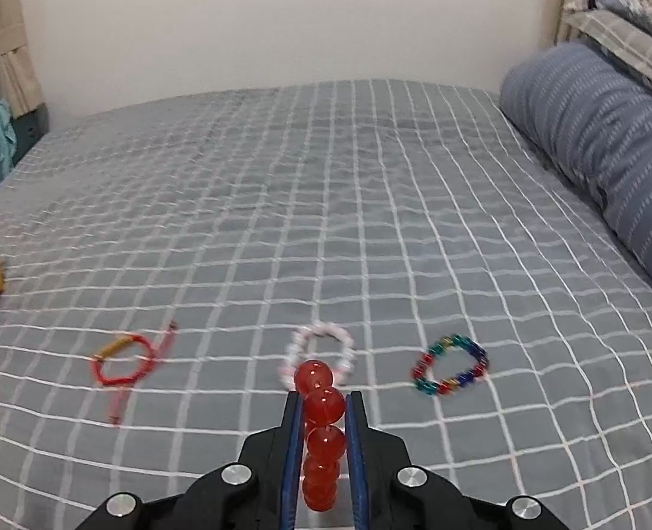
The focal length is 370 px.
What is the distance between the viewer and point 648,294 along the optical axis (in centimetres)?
35.2

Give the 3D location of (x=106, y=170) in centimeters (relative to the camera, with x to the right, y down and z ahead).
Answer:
(-51.1, -23.8, 75.1)

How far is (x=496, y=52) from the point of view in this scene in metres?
0.920

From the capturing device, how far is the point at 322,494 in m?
0.116

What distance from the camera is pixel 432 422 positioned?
0.253 m

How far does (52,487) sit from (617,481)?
451mm

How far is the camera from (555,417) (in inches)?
9.49

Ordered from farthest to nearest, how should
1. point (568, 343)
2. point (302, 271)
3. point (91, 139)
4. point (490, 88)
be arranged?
point (490, 88) > point (91, 139) > point (302, 271) > point (568, 343)

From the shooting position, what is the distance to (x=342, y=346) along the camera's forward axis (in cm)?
30.9

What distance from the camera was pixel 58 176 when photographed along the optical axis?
2.543 feet

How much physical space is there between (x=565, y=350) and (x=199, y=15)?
1.177 metres

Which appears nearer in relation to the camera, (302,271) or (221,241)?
(302,271)

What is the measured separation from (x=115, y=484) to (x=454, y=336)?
30.9 centimetres

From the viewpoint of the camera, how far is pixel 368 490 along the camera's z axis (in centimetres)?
6.8

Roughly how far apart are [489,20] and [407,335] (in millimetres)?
1054

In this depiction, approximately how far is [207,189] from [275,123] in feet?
1.033

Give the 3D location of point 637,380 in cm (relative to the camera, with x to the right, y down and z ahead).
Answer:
(29.7, 9.7, 24.8)

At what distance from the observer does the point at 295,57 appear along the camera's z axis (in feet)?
3.195

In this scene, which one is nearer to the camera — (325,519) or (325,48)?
(325,519)

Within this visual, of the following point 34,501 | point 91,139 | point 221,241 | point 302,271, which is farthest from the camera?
point 91,139

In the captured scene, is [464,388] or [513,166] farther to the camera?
[513,166]

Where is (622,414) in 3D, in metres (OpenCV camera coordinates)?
(0.259, 0.120, 0.228)

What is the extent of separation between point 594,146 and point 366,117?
50.9cm
